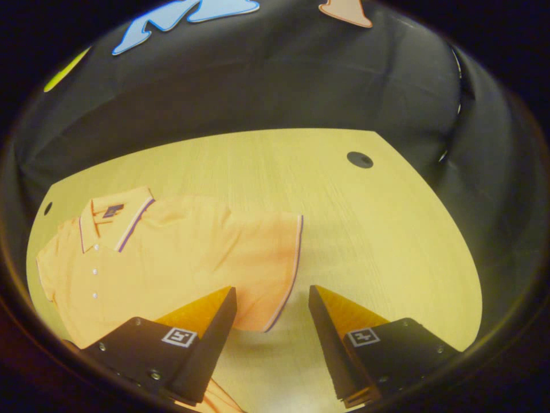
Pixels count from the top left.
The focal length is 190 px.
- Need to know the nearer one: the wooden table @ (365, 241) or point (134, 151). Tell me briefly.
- Going with the wooden table @ (365, 241).
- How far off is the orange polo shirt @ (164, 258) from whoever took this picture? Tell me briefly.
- That's 19.4cm.
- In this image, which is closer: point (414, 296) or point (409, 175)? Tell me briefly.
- I'd say point (414, 296).
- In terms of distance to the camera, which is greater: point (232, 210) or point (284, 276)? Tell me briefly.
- My answer is point (232, 210).
